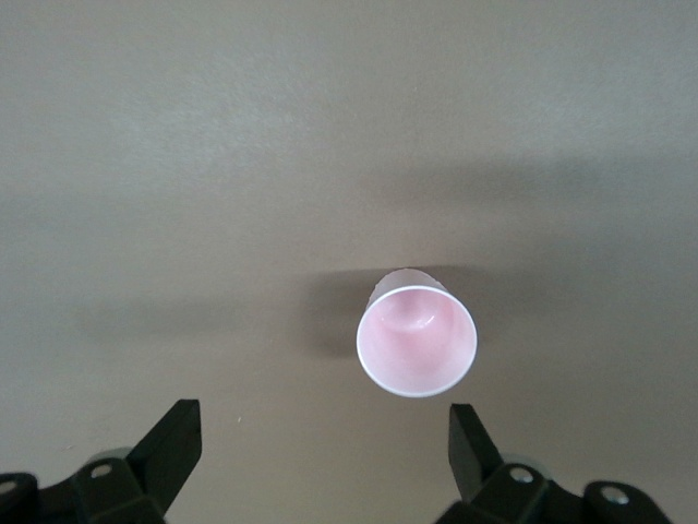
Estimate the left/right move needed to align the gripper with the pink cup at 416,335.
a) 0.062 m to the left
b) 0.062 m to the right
b
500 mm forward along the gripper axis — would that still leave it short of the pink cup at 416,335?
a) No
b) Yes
a
